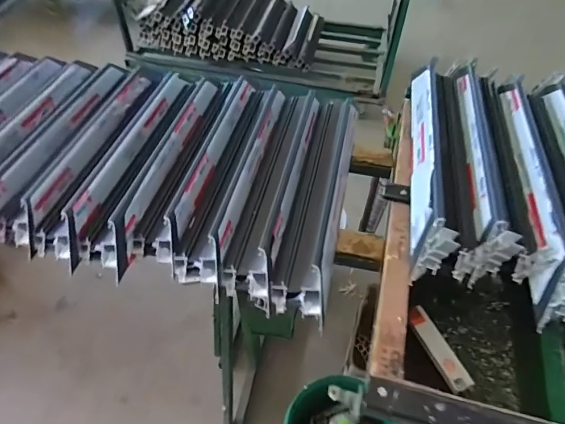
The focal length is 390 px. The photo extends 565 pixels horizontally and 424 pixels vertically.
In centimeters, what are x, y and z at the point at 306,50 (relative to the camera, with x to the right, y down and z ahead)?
(12.5, -84.0, 201.7)

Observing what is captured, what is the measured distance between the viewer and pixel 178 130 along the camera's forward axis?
77.7 centimetres

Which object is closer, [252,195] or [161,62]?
[252,195]

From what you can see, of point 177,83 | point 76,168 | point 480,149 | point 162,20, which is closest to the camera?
point 480,149

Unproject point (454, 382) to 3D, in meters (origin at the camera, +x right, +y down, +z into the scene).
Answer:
(0.254, 0.251, 0.573)

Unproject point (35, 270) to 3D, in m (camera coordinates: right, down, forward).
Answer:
(-0.935, 0.221, 1.471)

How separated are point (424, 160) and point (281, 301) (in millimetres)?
334

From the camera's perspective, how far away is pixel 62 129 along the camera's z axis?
80.5 cm

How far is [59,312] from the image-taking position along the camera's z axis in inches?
56.53

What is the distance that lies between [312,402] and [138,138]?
895 mm

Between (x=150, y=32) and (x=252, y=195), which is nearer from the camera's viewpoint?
(x=252, y=195)

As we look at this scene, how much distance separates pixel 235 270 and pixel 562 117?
2.127 ft

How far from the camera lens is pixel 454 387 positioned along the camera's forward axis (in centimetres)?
57.4

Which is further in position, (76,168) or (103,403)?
(103,403)

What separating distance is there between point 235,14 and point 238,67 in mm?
259

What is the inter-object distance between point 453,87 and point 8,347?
5.365ft

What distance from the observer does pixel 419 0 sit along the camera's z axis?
236.6 centimetres

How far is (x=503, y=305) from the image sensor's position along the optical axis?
2.358 feet

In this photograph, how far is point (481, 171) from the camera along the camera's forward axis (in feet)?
2.052

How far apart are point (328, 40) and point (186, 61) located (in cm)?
79.1

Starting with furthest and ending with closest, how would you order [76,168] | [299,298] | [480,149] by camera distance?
1. [76,168]
2. [480,149]
3. [299,298]

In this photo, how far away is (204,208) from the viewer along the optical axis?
68.1 cm

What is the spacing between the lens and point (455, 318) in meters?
0.697
